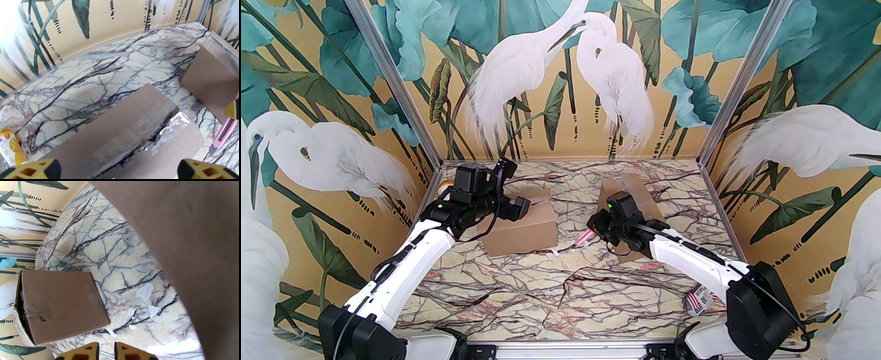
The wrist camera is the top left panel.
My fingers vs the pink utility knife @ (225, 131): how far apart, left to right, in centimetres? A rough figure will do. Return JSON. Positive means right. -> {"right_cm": 23}
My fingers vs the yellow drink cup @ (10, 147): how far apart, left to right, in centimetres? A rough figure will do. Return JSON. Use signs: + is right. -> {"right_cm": -28}
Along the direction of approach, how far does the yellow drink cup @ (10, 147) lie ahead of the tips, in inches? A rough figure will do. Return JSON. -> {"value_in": 5}
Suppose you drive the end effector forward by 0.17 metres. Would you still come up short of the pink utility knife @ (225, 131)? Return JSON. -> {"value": false}
